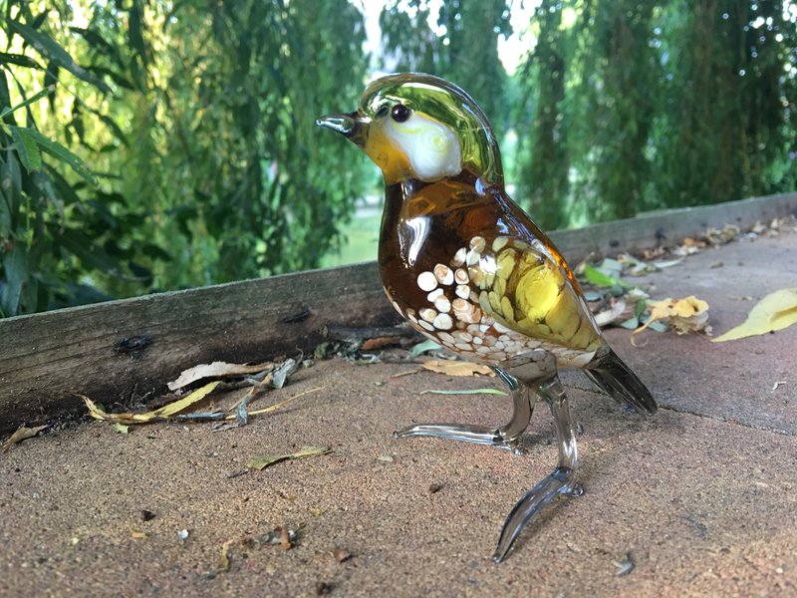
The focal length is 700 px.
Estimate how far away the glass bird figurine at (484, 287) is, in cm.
17.4
